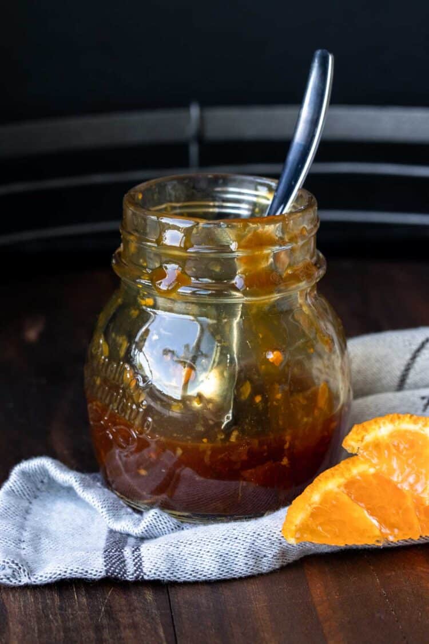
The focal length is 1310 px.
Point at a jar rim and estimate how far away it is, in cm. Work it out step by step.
Position in the image: (191, 220)
Opposite edges: (123, 199), (314, 201)
Size in the image = √((314 - 123)² + (201 - 199)²) = 191 px
Physical size ≈ 6.9 cm
Distance from the camera = focal length × physical size / size in the image = 1310 × 6.9 / 191 = 47.3 cm
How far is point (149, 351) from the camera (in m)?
0.454
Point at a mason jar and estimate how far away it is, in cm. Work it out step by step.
Position in the image: (216, 351)
Opposite edges: (213, 519), (218, 174)
Size in the image = √((218 - 213)² + (519 - 174)²) = 345 px
Physical size ≈ 12.0 cm
Distance from the camera = focal length × physical size / size in the image = 1310 × 12.0 / 345 = 45.6 cm
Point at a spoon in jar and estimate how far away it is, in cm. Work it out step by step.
Position in the image: (305, 133)
Opposite edges: (279, 214), (329, 52)
Size in the image = √((329 - 279)² + (214 - 52)²) = 170 px
Physical size ≈ 6.1 cm
Distance from the camera = focal length × physical size / size in the image = 1310 × 6.1 / 170 = 47.0 cm
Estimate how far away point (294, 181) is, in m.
0.470
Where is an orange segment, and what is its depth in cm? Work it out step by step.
Position in the image: (331, 510)
Opposite edges: (293, 542), (373, 469)
Size in the image = √((373 - 293)² + (542 - 469)²) = 108 px
Physical size ≈ 3.6 cm
Distance from the camera = focal length × physical size / size in the image = 1310 × 3.6 / 108 = 43.7 cm
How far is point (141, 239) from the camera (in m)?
0.455
